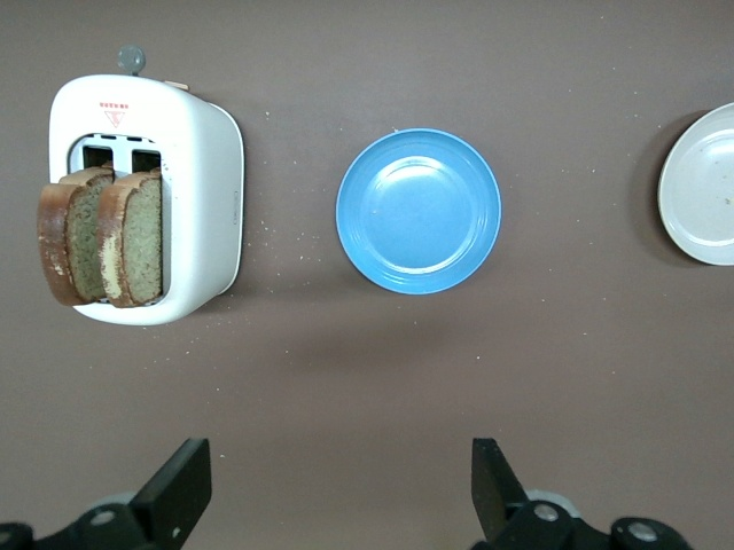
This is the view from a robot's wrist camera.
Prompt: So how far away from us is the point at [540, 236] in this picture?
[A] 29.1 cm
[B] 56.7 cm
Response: [B] 56.7 cm

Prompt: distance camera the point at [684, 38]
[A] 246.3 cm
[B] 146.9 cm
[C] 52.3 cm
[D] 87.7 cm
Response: [C] 52.3 cm

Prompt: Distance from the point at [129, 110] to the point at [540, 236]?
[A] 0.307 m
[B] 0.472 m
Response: [B] 0.472 m

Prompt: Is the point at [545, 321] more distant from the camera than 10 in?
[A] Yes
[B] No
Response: [A] Yes

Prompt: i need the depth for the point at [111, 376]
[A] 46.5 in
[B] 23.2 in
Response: [B] 23.2 in

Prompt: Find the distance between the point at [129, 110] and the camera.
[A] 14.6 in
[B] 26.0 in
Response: [A] 14.6 in

